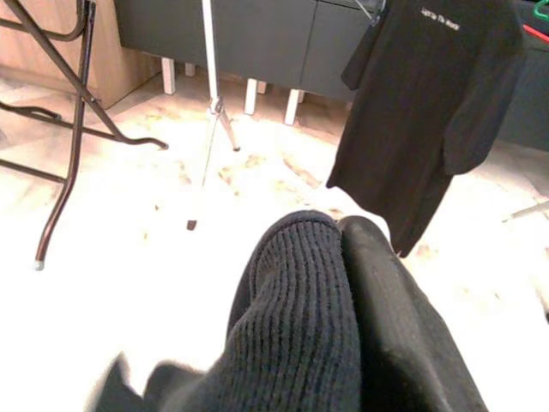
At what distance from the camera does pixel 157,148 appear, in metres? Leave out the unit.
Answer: 1.261
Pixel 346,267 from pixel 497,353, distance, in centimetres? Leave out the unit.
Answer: 106.9
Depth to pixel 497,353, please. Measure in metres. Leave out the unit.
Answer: 0.902
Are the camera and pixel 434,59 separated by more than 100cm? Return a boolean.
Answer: false
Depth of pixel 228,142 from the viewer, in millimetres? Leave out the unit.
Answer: 1358
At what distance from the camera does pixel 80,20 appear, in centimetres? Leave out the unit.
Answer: 80.1
